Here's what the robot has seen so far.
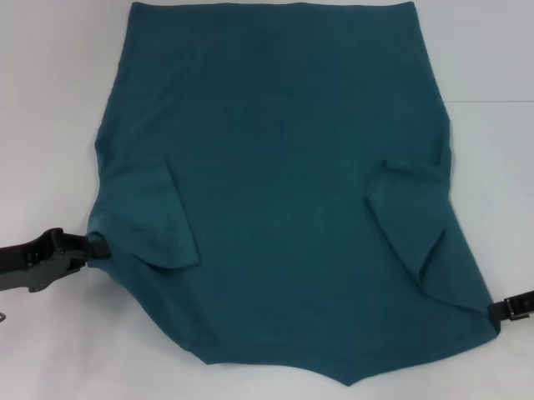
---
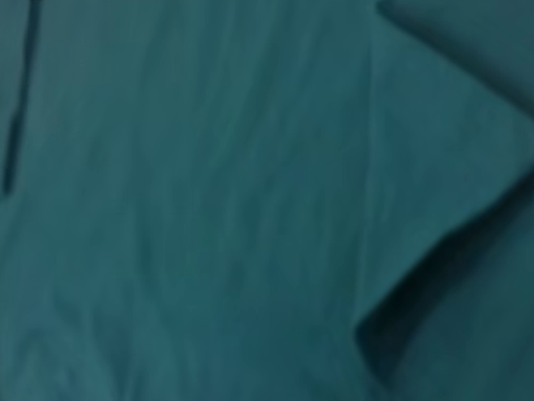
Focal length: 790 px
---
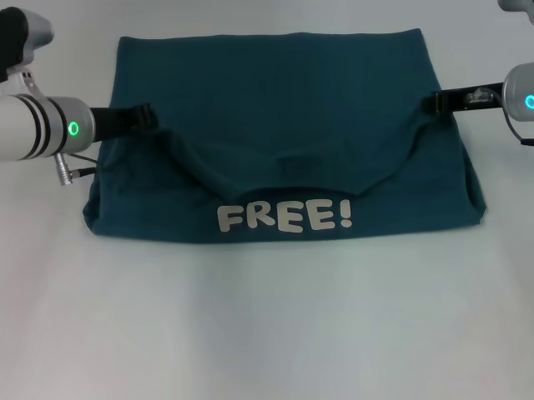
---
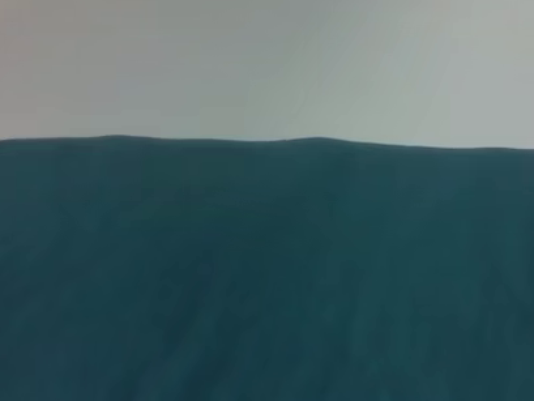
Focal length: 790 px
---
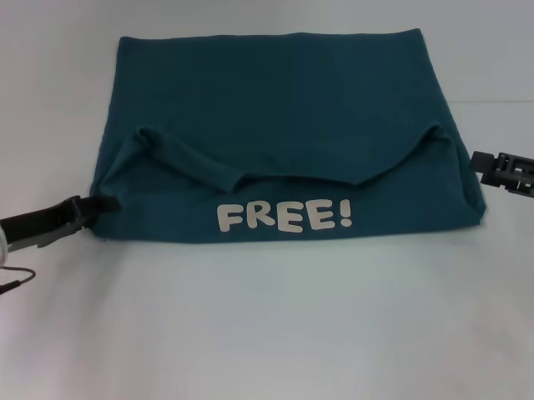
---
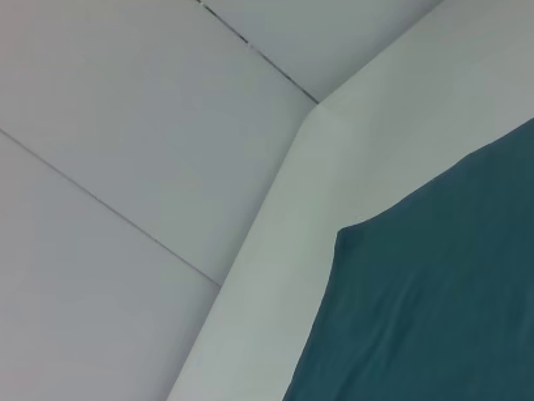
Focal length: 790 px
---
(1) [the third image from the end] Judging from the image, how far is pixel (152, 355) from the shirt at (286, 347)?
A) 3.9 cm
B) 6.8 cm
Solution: B
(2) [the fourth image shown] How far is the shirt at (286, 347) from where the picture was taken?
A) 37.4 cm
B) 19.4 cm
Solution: A
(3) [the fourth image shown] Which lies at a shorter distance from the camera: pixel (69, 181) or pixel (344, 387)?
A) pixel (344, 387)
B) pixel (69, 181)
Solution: A
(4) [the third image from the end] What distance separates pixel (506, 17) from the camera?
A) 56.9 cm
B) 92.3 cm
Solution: A
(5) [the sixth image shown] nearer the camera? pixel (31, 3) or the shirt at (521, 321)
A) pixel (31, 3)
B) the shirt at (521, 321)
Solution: B
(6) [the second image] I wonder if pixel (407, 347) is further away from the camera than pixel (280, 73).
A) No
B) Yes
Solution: A
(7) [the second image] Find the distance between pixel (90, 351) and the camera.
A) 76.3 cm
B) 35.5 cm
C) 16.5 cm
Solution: B
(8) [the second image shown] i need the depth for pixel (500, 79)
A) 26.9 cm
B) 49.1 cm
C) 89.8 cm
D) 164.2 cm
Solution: A
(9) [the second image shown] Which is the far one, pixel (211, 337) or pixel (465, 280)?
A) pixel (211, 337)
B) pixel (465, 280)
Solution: A
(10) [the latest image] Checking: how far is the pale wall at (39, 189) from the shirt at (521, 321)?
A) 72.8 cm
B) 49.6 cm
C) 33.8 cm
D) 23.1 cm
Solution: A
